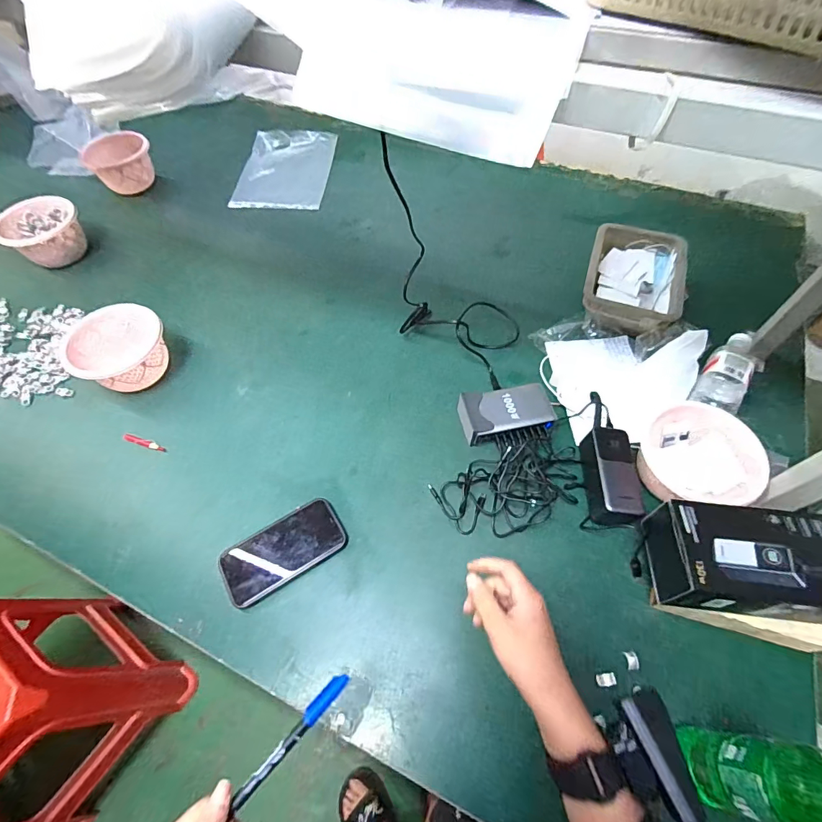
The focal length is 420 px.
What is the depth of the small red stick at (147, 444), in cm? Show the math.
Edges: (122, 436), (167, 451)
True span: about 7.4 cm
Span in the image = sqrt((167 - 122)^2 + (451 - 436)^2) = 47 px
Depth = focal length * true span / span in the image = 420 * 7.4 / 47 = 66.1 cm
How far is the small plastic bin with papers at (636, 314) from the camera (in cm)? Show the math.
Edges: (634, 226), (634, 336)
True span: about 19.8 cm
Span in the image = 336 - 226 = 110 px
Depth = focal length * true span / span in the image = 420 * 19.8 / 110 = 75.6 cm
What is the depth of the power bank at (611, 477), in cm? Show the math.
Edges: (603, 427), (619, 525)
True span: about 14.0 cm
Span in the image = sqrt((619 - 603)^2 + (525 - 427)^2) = 99 px
Depth = focal length * true span / span in the image = 420 * 14.0 / 99 = 59.4 cm
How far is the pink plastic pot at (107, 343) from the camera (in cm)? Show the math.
Edges: (58, 350), (168, 350)
True span: about 18.2 cm
Span in the image = 168 - 58 = 110 px
Depth = focal length * true span / span in the image = 420 * 18.2 / 110 = 69.5 cm
